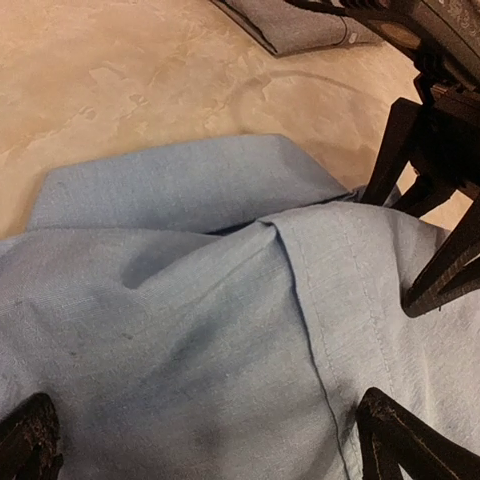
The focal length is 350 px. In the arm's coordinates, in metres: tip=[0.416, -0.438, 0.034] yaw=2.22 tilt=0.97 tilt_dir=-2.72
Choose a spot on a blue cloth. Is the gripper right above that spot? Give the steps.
Blue cloth: pixel (193, 294)
Going straight down, the gripper lands at: (203, 415)
Offset right in the image: about -0.005 m
Offset up in the image: about 0.036 m
Image right, in the arm's axes = (cos(yaw), sin(yaw)) = (cos(2.22), sin(2.22)) = (-0.605, 0.797)
Image up, in the arm's axes = (-sin(yaw), cos(yaw)) = (-0.797, -0.605)
Move = offset right * image right + offset up * image up = -0.005 * (-0.605, 0.797) + 0.036 * (-0.797, -0.605) = (-0.026, -0.026) m
Target = tip + move = (0.416, -0.438) + (-0.026, -0.026) = (0.390, -0.464) m
Length of the move = sqrt((-0.026)^2 + (-0.026)^2) = 0.037 m
Lined up (within 0.02 m)? 0.037 >= 0.02, so no
